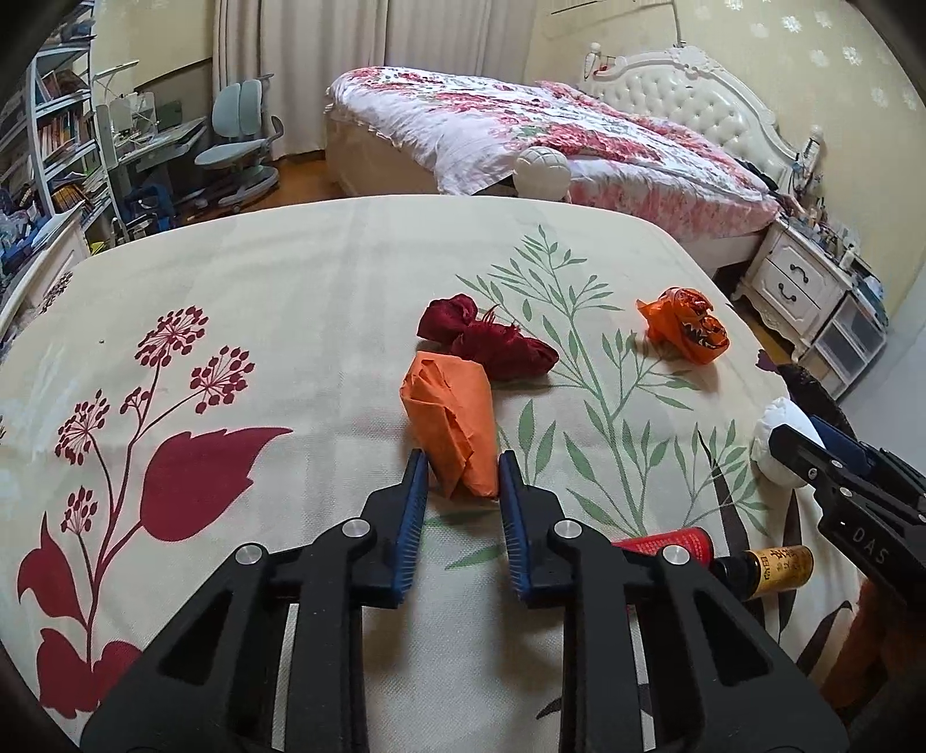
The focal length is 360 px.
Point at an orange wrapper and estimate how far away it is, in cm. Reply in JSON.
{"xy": [445, 393], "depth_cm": 11.7}
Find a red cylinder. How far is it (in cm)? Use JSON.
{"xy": [695, 540], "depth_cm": 9.9}
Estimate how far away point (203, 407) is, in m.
0.138
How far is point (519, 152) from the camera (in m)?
0.493
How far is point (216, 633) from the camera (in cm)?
4.2
